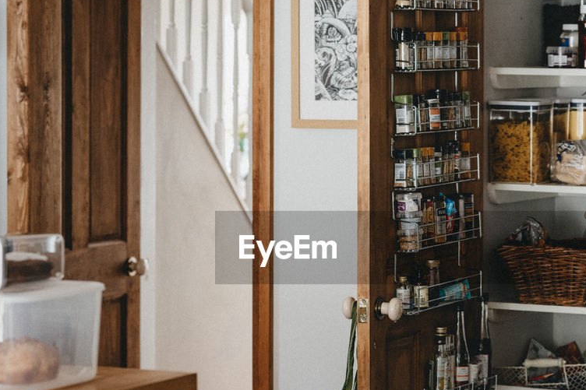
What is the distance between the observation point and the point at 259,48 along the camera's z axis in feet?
12.5

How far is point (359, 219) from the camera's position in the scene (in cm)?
315

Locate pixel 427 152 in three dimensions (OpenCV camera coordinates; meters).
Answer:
(0.38, -0.12, 3.44)

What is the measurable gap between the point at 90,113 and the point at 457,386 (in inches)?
66.9

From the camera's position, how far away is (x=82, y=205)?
439cm

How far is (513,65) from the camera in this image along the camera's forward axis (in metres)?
4.17

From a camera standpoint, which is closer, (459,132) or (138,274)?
(459,132)

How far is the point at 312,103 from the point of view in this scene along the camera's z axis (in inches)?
149

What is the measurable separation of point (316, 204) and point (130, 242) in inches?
42.6

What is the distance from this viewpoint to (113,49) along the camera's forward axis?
14.8 feet

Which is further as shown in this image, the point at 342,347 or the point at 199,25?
the point at 199,25

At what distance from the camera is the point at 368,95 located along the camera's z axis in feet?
10.3

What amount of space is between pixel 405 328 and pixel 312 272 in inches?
18.4

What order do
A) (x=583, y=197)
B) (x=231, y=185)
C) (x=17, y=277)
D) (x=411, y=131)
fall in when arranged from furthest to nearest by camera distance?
(x=231, y=185)
(x=583, y=197)
(x=411, y=131)
(x=17, y=277)

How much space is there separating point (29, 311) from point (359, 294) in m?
0.97

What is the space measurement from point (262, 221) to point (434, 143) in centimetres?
60

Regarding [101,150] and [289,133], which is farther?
[101,150]

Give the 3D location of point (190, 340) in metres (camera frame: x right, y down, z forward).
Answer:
(-0.42, 0.60, 5.03)

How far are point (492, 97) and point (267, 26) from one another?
2.67 ft

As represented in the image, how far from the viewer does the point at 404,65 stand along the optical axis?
130 inches

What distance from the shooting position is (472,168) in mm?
3865

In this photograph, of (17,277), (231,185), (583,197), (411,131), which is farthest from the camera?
(231,185)

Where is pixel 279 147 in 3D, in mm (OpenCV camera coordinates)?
(-42, -148, 3818)
